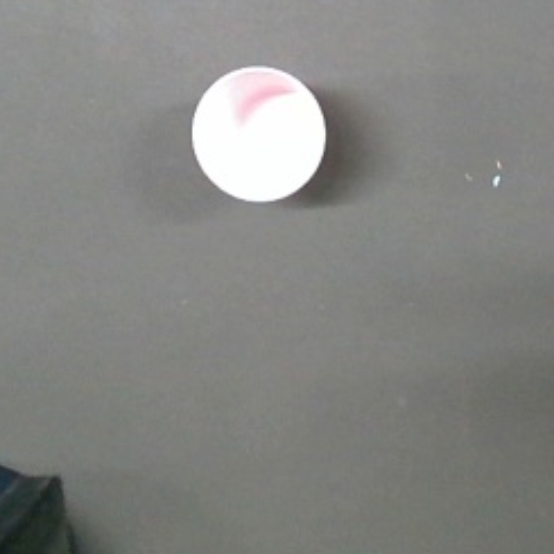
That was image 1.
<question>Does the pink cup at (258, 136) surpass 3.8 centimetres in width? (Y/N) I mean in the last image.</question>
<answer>Y.</answer>
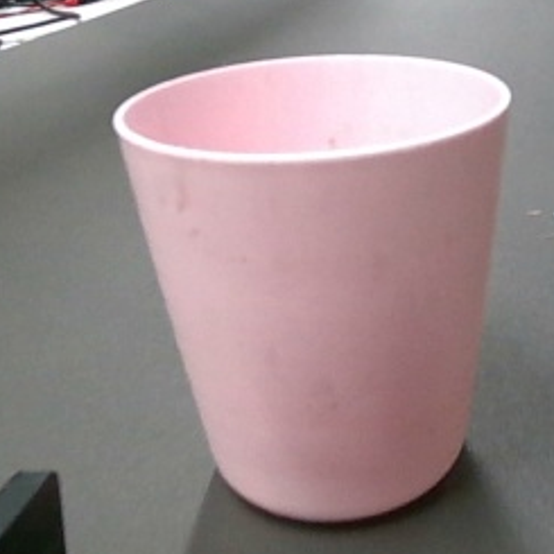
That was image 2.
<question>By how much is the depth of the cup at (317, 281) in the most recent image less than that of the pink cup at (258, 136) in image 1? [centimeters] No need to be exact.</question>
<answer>37 centimetres.</answer>
